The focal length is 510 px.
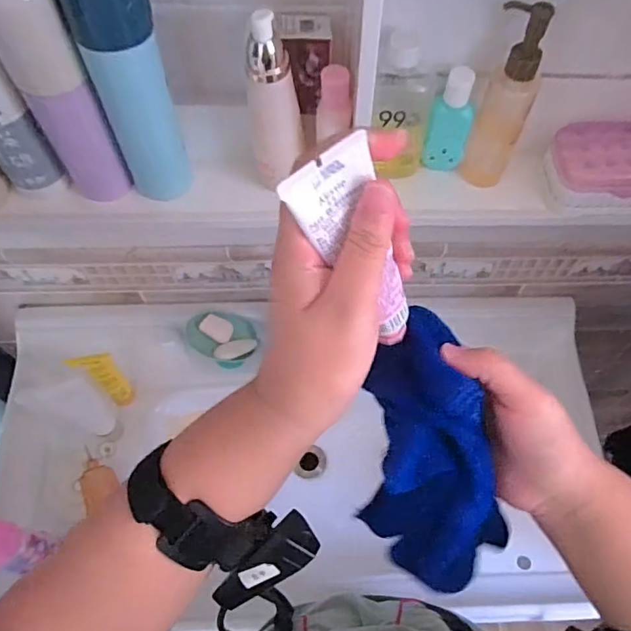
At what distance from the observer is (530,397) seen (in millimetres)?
283

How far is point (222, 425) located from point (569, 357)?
0.698 metres

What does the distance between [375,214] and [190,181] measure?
1.187ft

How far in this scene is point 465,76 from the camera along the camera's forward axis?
1.560ft

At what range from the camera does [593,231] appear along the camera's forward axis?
71.9cm

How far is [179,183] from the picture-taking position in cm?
55.2

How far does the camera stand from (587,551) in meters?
0.288

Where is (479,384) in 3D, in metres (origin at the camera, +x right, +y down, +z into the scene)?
(0.099, 0.042, 0.293)

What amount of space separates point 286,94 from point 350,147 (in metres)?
0.248

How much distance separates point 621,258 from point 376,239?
68.3cm

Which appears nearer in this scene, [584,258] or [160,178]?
[160,178]

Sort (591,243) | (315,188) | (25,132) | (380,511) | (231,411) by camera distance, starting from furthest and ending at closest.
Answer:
(591,243), (25,132), (380,511), (231,411), (315,188)

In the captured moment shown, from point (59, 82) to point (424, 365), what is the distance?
1.177 feet

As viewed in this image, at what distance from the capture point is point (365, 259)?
243 mm

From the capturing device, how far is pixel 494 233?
70.9cm

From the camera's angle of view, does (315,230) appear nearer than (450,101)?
Yes

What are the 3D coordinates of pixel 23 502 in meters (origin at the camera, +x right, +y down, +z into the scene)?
(-0.415, 0.271, 0.711)

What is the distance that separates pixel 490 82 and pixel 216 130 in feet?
0.853

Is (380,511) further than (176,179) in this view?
No

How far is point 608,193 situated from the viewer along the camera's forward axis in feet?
1.674

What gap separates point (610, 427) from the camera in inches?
42.59

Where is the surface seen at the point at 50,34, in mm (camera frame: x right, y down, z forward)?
(-186, -195, 409)

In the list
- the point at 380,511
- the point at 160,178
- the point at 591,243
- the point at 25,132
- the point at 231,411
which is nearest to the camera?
the point at 231,411
